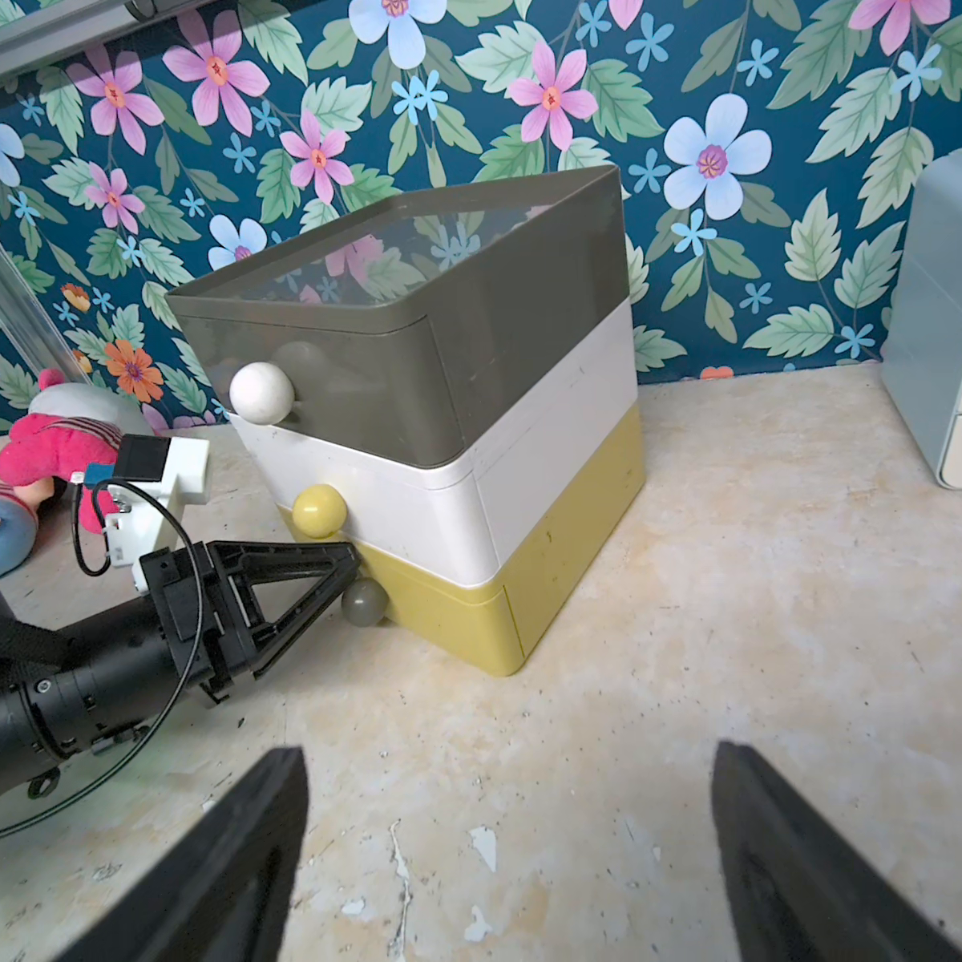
Do I correct left or right to get aligned with the drawer seen at (431, 367)? Tell me briefly.
It's left for the drawer seen at (431, 367).
Say the depth of the drawer seen at (431, 367). [cm] Tell me briefly.
The camera is 21.6 cm from the drawer seen at (431, 367).
The drawer seen at (431, 367) - up or down from the tool axis in the wrist image? Answer in a sentence.
Shift up, then it points at the drawer seen at (431, 367).
